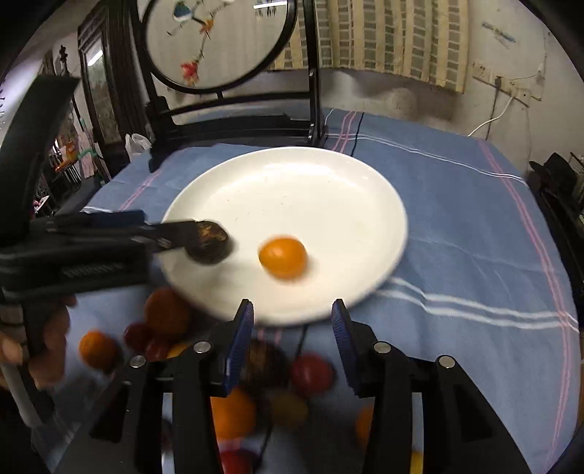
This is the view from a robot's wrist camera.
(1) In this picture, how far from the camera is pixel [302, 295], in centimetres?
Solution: 18.1cm.
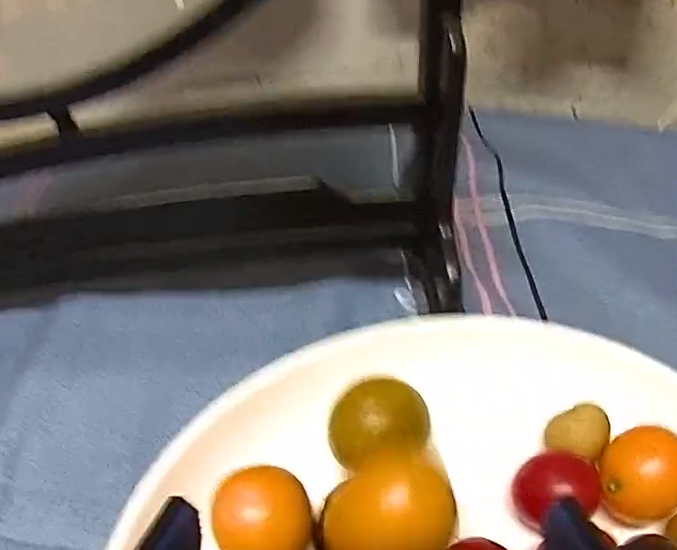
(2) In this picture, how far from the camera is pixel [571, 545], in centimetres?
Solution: 9.0cm.
